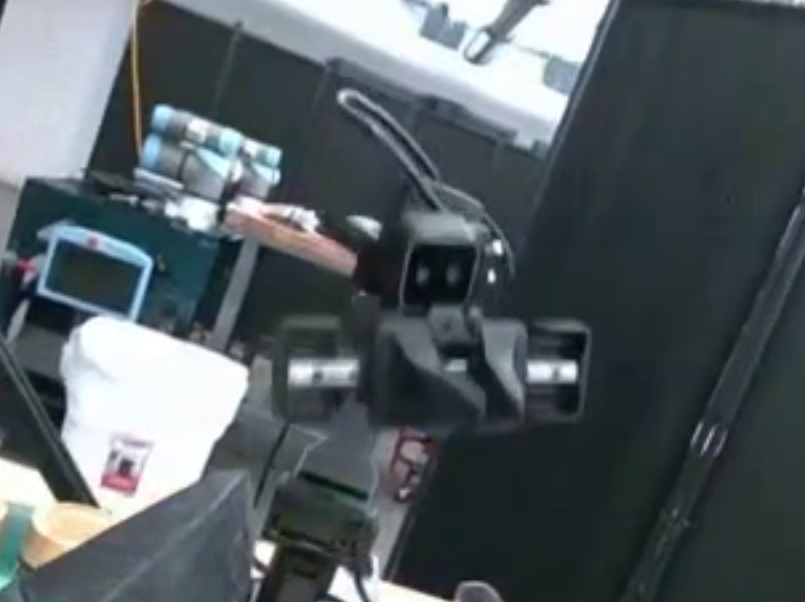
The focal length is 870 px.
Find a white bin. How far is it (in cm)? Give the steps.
Location: (155, 390)
Endpoints: (65, 382), (208, 454)
Apparent size = √((208 - 65)² + (454 - 382)²) = 160 px
True size ≈ 40.5 cm
Distance from the camera = focal length × true size / apparent size = 870 × 40.5 / 160 = 220.2 cm
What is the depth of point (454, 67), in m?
4.779
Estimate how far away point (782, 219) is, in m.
1.381
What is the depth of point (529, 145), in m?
4.810
